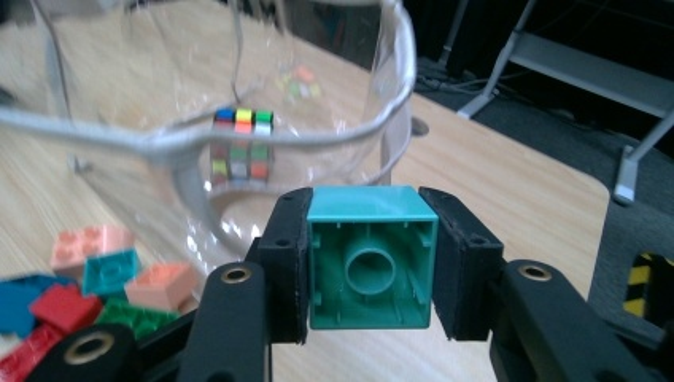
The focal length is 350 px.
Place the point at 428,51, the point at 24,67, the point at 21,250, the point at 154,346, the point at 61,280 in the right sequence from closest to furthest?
the point at 154,346
the point at 61,280
the point at 21,250
the point at 24,67
the point at 428,51

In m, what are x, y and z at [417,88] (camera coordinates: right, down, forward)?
(0.452, -0.574, 1.910)

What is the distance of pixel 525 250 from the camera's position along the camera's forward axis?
339 mm

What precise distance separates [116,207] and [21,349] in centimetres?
13.0

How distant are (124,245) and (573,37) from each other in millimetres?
2071

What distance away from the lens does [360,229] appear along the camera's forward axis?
0.293 feet

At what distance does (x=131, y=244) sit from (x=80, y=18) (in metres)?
0.17

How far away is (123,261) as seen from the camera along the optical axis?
9.96 inches

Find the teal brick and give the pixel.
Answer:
[371,258]

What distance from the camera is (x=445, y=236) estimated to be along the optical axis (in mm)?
80

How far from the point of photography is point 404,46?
0.17 m

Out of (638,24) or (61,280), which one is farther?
(638,24)

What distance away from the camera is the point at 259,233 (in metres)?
0.31

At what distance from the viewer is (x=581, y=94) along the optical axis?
187.0 centimetres

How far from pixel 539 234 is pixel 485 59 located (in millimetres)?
1927

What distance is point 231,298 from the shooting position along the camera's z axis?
6.2 centimetres

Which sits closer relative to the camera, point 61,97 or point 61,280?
point 61,280

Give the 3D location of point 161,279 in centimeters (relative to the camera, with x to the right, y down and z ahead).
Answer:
(-12.2, 6.1, 24.0)
